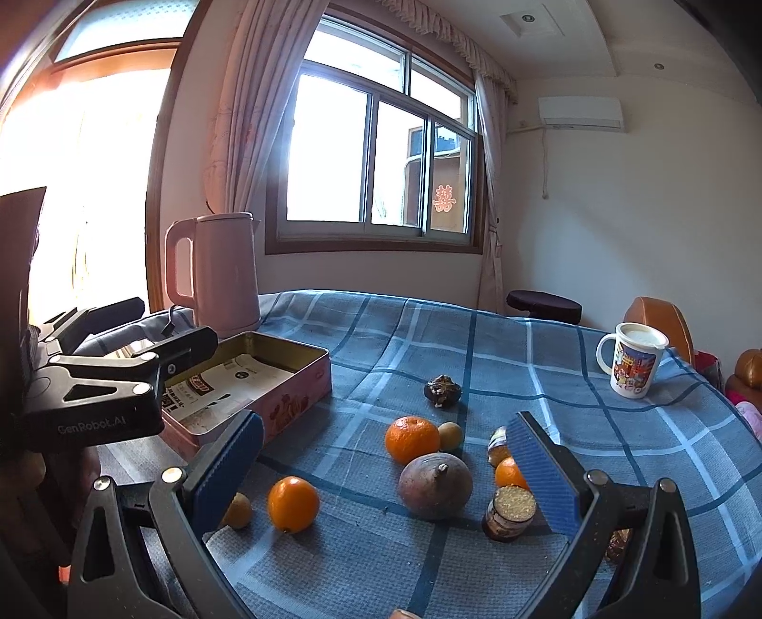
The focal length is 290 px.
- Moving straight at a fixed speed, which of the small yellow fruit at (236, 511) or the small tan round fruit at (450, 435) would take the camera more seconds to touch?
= the small tan round fruit
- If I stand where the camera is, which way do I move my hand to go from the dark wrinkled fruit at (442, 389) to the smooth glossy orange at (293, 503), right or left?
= left
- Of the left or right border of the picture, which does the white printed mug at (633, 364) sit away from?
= left
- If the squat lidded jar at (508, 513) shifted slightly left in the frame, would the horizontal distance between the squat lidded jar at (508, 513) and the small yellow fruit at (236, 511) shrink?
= yes
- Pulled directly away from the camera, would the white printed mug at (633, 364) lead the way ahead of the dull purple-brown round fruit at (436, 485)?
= yes
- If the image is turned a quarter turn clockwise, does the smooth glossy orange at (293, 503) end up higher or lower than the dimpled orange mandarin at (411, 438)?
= higher
